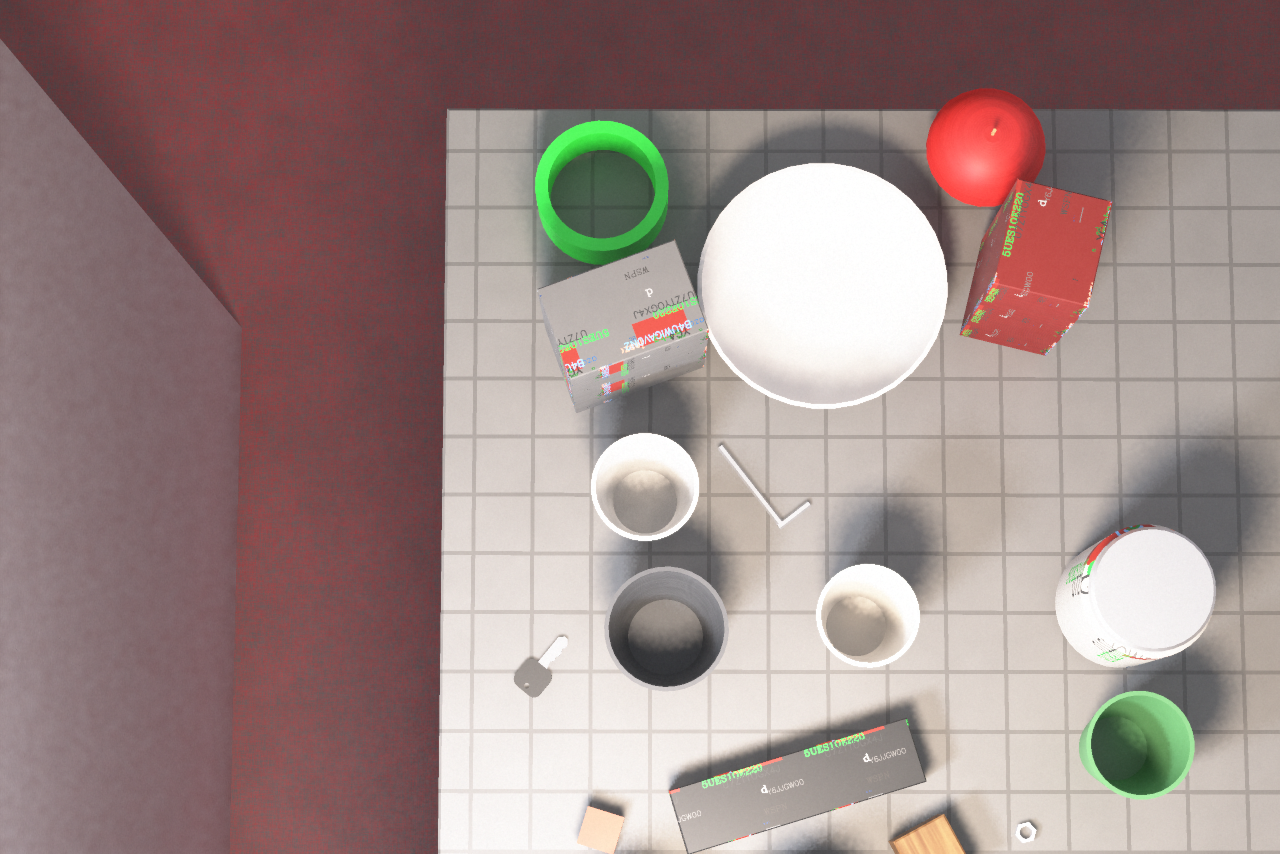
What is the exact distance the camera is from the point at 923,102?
113.62 inches

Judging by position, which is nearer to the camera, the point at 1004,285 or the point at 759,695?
the point at 1004,285

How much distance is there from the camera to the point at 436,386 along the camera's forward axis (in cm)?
284.2

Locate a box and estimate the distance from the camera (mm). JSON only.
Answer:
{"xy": [625, 326], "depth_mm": 1744}

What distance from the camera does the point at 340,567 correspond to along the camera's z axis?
9.234 feet

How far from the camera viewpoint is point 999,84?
2889 millimetres

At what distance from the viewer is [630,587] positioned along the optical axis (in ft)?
5.871

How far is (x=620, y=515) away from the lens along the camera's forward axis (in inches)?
73.72

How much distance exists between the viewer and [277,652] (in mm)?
2802

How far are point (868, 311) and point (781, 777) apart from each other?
33.9 cm

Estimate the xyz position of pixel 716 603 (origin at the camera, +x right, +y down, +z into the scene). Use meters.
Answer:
(0.051, 0.119, 1.785)

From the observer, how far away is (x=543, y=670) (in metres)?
1.857

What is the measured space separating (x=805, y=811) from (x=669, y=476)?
25.2 centimetres

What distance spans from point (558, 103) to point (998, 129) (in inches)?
43.78

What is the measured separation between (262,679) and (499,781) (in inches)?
39.15

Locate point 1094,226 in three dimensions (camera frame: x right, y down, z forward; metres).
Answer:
(0.294, -0.130, 1.714)

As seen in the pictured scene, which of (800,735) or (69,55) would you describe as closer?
(800,735)

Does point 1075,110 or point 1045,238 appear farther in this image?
point 1075,110
